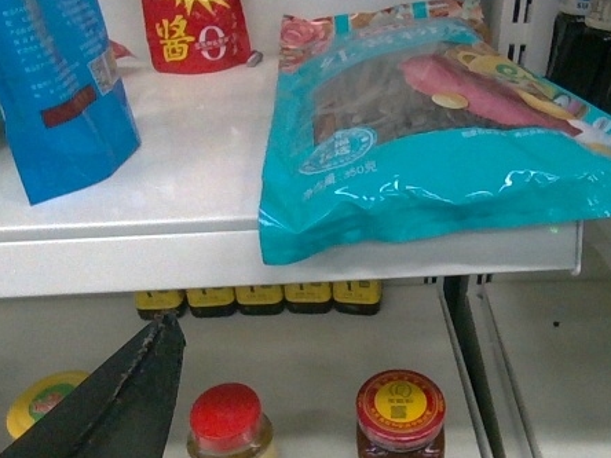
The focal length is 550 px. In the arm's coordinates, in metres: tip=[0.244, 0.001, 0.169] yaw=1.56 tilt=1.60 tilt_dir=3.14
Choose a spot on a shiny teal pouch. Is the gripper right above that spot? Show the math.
Shiny teal pouch: at (454, 138)
Spot straight below the gripper: below the image
Gap right in the image ≈ 0.040 m
Gap up in the image ≈ 0.176 m
Image right, in the arm's axes = (cos(yaw), sin(yaw)) = (cos(1.56), sin(1.56)) = (0.011, 1.000)
Image up, in the arm's axes = (-sin(yaw), cos(yaw)) = (-1.000, 0.011)
Move = gap right × image right + gap up × image up = 0.040 × (0.011, 1.000) + 0.176 × (-1.000, 0.011) = (-0.176, 0.042) m
Goal = tip + move = (0.244, 0.001) + (-0.176, 0.042) = (0.068, 0.043) m
Length of the move = √((-0.176)² + 0.042²) = 0.181 m
Lined up (within 0.02 m)? 0.181 ≥ 0.02, so no
